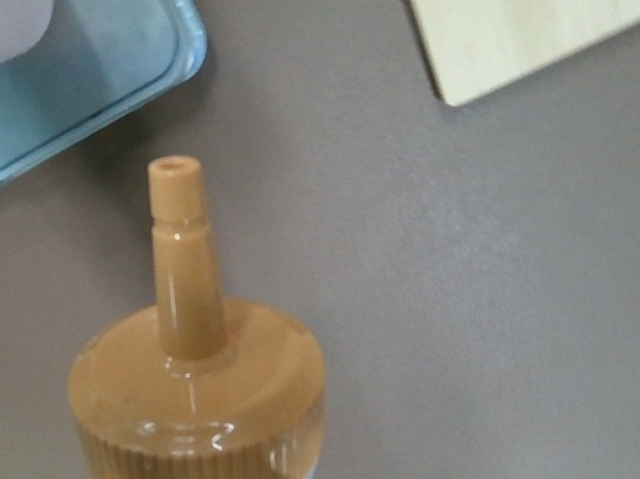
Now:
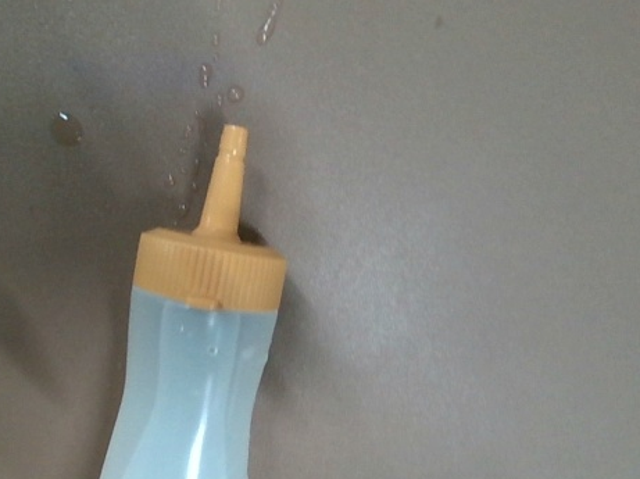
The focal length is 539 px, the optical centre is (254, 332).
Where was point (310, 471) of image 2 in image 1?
out of view
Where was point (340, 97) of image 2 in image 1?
[627, 299]
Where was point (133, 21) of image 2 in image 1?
[520, 240]
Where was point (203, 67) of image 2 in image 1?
[551, 270]
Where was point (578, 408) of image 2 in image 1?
out of view
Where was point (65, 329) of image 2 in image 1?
[409, 390]
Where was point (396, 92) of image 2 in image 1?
out of view
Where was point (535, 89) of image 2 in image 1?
out of view
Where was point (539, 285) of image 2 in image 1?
out of view
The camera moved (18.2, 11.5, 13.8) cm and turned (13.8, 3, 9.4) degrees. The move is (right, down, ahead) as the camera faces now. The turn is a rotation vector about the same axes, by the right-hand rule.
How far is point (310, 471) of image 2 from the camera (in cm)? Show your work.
In image 1: out of view, so can't triangulate
Depth by eye ≈ 24.6 cm
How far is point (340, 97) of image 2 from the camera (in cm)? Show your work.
In image 1: (627, 299)
Lens distortion: small
Without the rotation = (627, 299) rotated by (-13.8, -3, -9.4) degrees = (588, 371)
Shift in y = 371 - 97 = 274 px
Pixels from centre = 371 - 332 = 39 px
Depth = (focal length · move down - pixels from centre · move ahead) / shift = (539 · 11.5 - 39 · 13.8) / 274 = (6198.5 - 538.2) / 274 = 5660.3 / 274 = 20.7 cm
